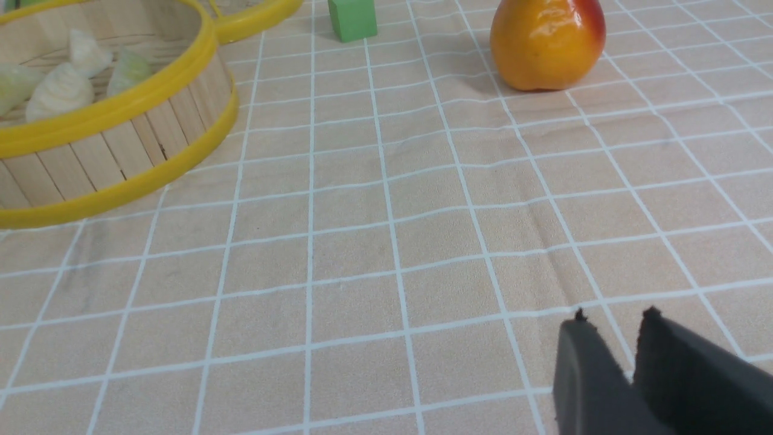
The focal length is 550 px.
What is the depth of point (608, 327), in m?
0.258
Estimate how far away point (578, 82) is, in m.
0.420
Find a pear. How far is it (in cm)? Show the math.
Location: (546, 41)
Opposite edges: (490, 45), (604, 45)
Span in pixels = 604 - 490 = 114 px
True span ≈ 8.0 cm
Depth = focal length * true span / span in pixels = 550 * 8.0 / 114 = 38.6 cm
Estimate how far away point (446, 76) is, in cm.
44.6
